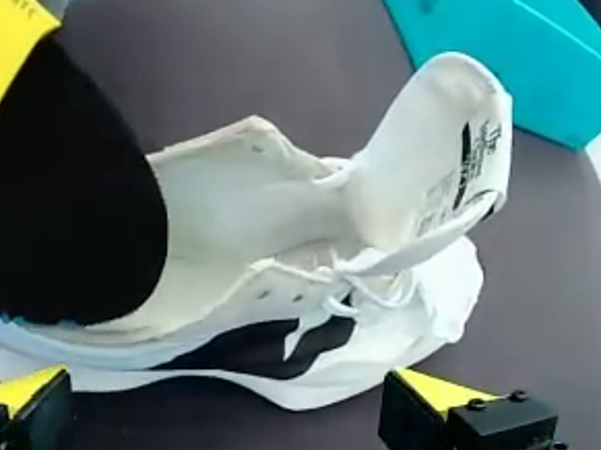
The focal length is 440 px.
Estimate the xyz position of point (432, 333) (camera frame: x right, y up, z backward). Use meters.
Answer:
(0.072, -0.057, -0.221)

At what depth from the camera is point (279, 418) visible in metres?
0.221

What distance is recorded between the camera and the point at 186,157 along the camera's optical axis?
0.526 ft

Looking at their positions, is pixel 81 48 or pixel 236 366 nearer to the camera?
pixel 236 366

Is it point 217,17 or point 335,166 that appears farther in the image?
point 217,17

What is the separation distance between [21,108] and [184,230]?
0.320 feet

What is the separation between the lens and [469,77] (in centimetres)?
12.6

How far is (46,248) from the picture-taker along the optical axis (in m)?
0.090

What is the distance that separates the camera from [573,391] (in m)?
0.318

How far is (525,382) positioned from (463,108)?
0.268 meters

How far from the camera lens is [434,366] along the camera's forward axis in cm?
27.4

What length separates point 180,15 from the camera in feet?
1.131

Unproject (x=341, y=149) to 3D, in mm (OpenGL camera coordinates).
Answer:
(33, 58, -333)

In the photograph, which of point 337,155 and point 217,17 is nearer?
point 337,155

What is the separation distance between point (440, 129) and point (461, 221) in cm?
4.7

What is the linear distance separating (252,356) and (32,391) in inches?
3.94

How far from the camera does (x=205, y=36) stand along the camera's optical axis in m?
0.341
